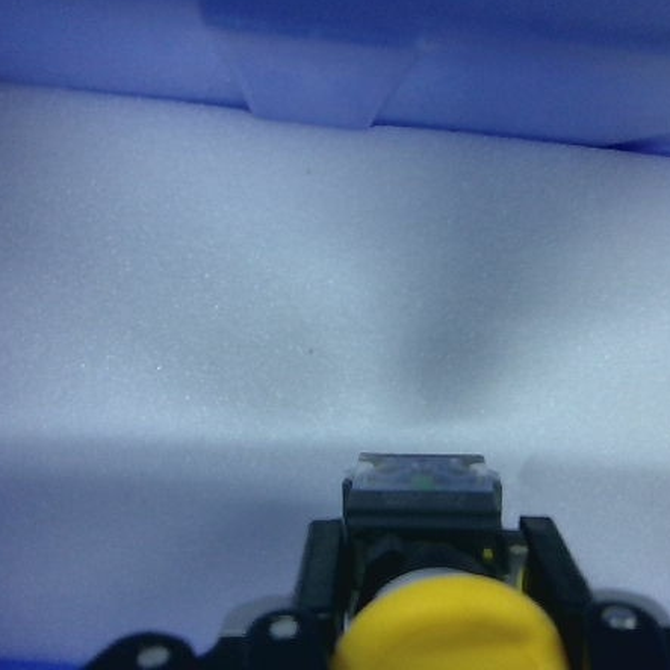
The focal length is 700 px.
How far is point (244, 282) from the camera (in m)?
0.205
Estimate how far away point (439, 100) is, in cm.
15.2
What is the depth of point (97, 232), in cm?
19.9
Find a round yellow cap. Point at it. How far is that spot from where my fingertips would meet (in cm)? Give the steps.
Where the fingertips would meet: pixel (429, 560), depth ≈ 16.0 cm
Round yellow cap: pixel (454, 620), depth ≈ 11.4 cm
Forward = object depth - fingertip depth = 11.4 - 16.0 = -4.6 cm
Right of the fingertips ≈ 0.1 cm
Down from the fingertips ≈ -0.7 cm
Total distance = √(forward² + right² + down²) = √((-4.6)² + 0.1² + (-0.7)²) = 4.7 cm
